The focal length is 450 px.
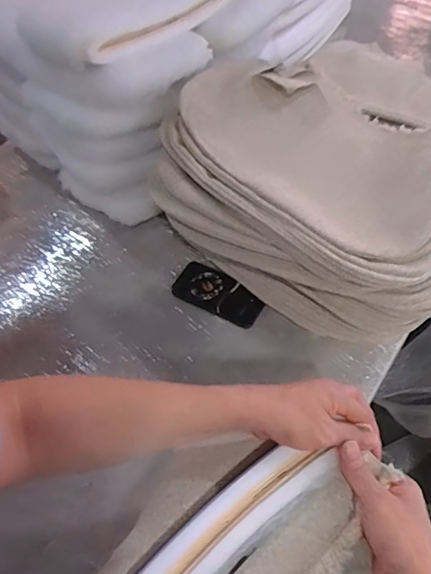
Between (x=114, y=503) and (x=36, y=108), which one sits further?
(x=36, y=108)

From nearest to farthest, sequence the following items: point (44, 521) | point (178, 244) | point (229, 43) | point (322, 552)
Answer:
1. point (322, 552)
2. point (44, 521)
3. point (229, 43)
4. point (178, 244)

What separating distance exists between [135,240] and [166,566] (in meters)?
0.646

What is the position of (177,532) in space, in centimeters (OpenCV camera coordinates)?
(-3.7, 24.0, 43.5)

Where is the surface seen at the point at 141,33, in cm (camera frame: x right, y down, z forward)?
(-10.9, -37.4, 66.6)

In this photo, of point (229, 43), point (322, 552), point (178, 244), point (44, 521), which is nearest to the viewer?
point (322, 552)

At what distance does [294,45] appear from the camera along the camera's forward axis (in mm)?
1104

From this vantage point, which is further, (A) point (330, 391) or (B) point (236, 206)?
(B) point (236, 206)

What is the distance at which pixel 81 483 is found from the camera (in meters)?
0.636

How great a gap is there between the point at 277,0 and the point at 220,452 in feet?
2.450

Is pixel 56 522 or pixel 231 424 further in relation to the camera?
pixel 56 522

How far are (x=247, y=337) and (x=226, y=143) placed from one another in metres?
0.318

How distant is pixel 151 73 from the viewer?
0.671m

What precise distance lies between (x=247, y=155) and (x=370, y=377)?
1.327 feet

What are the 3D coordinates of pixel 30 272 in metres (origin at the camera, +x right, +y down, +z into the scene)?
(-0.358, -0.029, 0.868)

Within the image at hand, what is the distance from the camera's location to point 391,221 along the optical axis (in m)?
0.598

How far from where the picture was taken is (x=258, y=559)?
0.419 meters

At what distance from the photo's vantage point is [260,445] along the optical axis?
0.485m

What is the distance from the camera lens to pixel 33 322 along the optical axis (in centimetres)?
80.4

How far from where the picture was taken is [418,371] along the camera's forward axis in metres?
1.132

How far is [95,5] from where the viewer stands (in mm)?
741

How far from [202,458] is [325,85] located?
0.640 metres

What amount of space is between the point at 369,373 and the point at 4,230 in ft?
2.574
